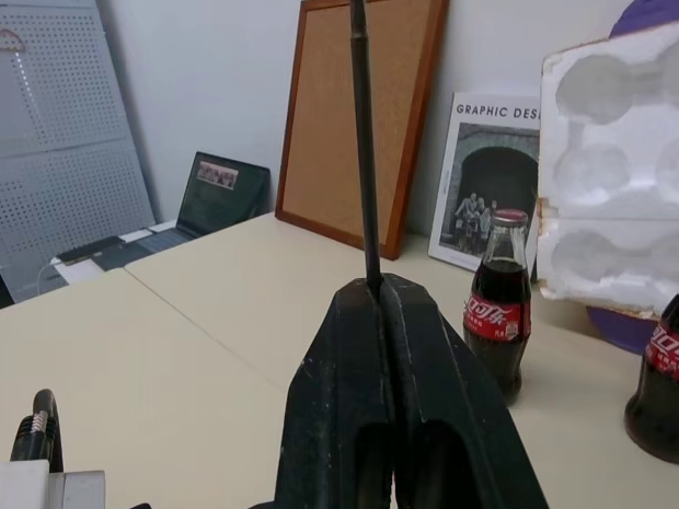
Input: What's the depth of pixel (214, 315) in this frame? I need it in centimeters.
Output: 53.4
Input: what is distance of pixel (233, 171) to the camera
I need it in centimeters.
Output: 104.7
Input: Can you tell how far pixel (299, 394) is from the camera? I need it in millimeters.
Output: 65
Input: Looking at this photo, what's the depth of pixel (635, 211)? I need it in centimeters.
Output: 39.8
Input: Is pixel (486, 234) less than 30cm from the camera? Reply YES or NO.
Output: NO
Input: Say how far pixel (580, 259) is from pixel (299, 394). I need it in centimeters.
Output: 45.0
